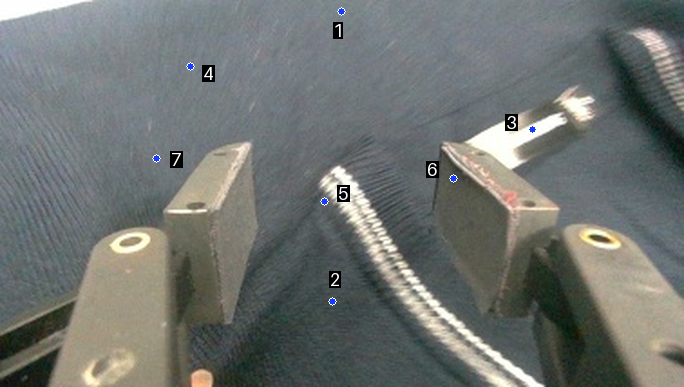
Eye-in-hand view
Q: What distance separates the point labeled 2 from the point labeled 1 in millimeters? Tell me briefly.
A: ~117 mm
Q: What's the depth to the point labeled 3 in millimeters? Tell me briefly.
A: The depth is 156 mm.
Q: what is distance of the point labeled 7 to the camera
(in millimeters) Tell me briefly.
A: I'd estimate 120 mm.
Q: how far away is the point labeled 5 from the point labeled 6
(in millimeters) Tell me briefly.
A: 45 mm
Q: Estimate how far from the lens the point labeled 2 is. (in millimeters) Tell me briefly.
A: That's 114 mm.
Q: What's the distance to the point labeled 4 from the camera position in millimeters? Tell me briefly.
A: I'd say 137 mm.
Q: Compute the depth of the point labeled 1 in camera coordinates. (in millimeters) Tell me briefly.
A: Approximately 163 mm.
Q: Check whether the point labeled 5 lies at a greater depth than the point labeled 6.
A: yep
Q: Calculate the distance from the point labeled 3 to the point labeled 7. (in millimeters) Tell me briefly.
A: I'd say 138 mm.
